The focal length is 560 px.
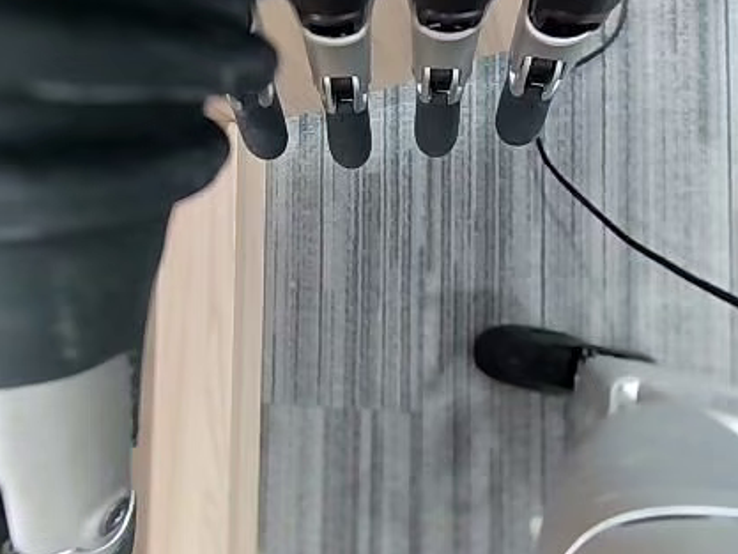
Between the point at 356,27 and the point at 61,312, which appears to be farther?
the point at 356,27

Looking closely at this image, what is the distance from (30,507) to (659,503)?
172 millimetres

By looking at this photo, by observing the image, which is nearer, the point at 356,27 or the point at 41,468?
the point at 41,468

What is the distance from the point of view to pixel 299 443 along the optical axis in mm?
673

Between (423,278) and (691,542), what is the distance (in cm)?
50.6

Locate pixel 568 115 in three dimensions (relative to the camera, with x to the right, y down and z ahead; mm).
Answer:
(212, -172, 610)

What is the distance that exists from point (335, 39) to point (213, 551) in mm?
654

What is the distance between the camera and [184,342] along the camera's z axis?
2.156ft

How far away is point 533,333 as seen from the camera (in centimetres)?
59.2

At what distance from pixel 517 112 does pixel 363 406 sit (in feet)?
1.748

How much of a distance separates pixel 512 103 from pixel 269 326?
0.572 m

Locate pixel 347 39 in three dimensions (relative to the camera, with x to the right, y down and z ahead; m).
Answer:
(-0.005, -0.051, 0.119)

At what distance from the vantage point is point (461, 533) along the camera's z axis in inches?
24.11

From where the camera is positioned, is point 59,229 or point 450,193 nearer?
point 59,229

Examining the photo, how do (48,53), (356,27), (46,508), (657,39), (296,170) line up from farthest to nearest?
(296,170)
(657,39)
(356,27)
(46,508)
(48,53)

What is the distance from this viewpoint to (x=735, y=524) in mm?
148

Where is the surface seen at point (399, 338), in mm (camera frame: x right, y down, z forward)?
(34, 72, 649)

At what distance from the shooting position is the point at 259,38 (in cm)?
6.6

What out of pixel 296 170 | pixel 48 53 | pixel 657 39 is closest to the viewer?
pixel 48 53

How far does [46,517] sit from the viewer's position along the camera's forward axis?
0.213 feet

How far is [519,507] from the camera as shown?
0.598 metres

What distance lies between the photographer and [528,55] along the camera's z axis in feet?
0.454

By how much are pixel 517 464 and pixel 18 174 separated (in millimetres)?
624
